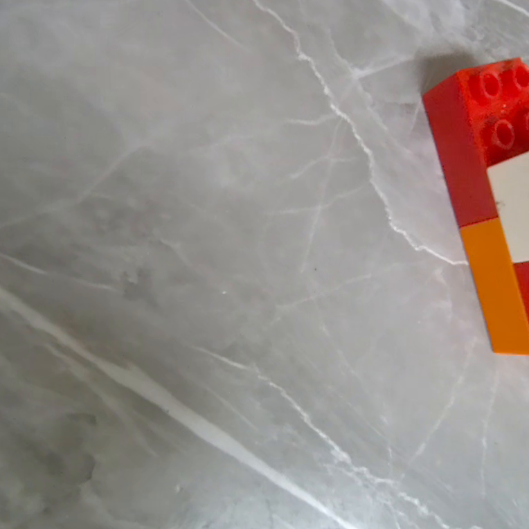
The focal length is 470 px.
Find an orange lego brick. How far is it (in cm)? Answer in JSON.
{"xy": [482, 237], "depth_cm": 16.9}
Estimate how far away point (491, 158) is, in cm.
16.1
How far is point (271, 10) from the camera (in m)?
0.150
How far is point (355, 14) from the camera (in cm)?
16.3
